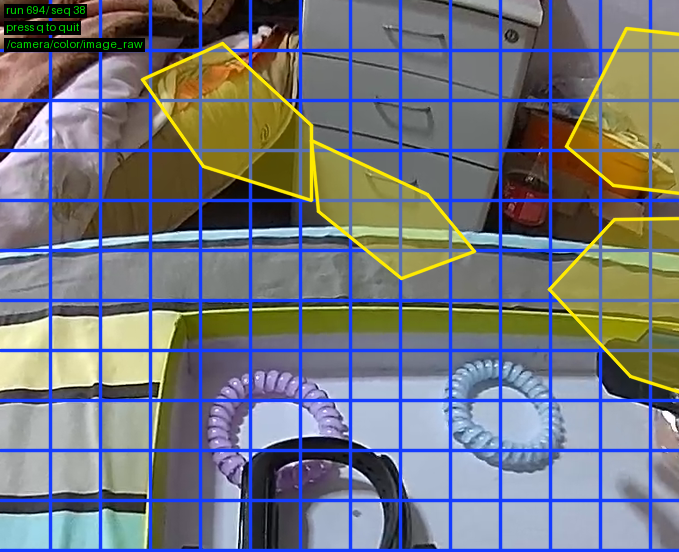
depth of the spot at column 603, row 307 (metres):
0.300
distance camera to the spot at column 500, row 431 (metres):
0.216
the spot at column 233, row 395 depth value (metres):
0.206
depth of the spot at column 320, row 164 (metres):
1.074
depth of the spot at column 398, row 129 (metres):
0.986
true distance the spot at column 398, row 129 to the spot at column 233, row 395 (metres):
0.855
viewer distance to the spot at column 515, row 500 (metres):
0.190
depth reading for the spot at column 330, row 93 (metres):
0.982
